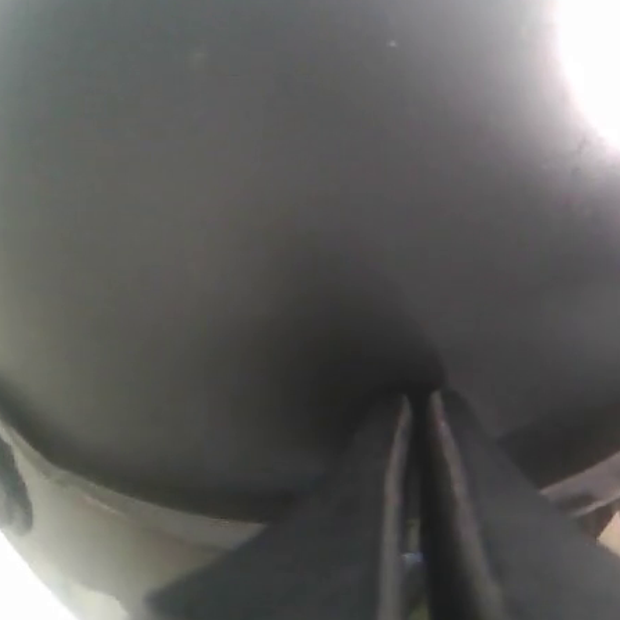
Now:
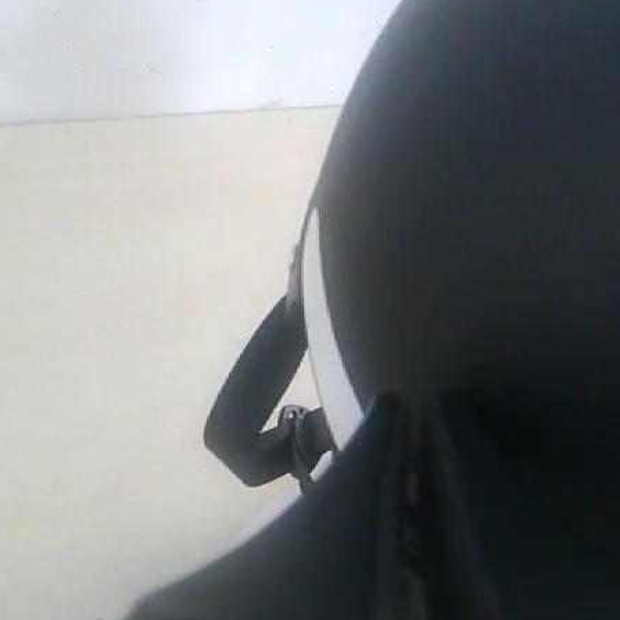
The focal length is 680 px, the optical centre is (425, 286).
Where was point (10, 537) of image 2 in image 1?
out of view
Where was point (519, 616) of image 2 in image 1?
on the gripper
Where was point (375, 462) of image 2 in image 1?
on the gripper
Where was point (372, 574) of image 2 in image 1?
on the gripper
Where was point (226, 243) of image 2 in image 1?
out of view
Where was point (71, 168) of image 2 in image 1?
out of view
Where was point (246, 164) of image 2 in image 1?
out of view
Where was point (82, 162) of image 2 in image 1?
out of view
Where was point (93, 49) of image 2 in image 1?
out of view
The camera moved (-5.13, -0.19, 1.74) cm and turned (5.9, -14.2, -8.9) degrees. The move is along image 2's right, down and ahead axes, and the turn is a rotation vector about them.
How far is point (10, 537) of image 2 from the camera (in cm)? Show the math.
Same point in image 1: out of view, so can't triangulate
Estimated depth ≈ 36.6 cm
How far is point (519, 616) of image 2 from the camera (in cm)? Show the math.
Same point in image 1: it moves with the camera, so can't triangulate
Estimated depth ≈ 5.3 cm
